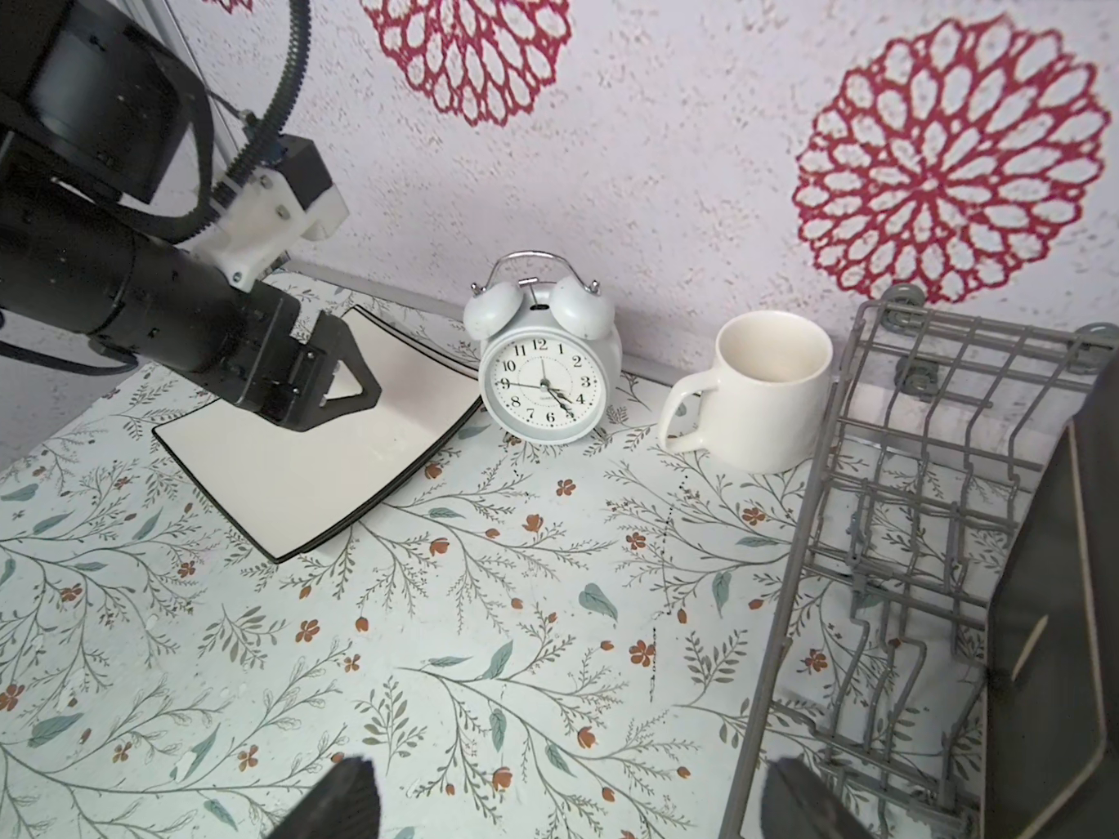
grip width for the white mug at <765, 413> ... 9 cm
